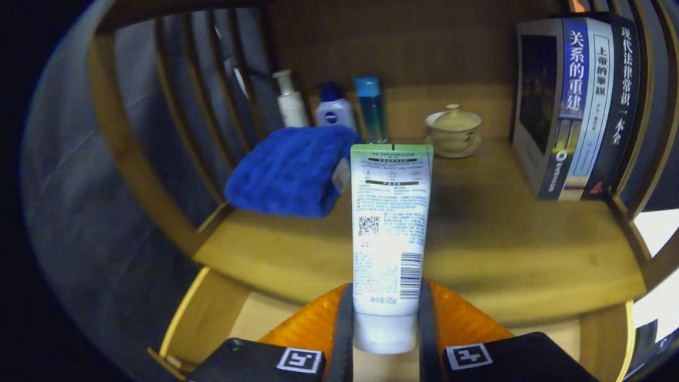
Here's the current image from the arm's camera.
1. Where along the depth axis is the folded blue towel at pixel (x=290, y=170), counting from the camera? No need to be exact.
33 cm
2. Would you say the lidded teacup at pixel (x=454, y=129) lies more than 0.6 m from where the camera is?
No
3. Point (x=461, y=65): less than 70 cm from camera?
Yes
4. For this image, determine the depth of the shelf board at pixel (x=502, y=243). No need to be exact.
20 cm
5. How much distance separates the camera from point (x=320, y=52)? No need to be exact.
38 cm
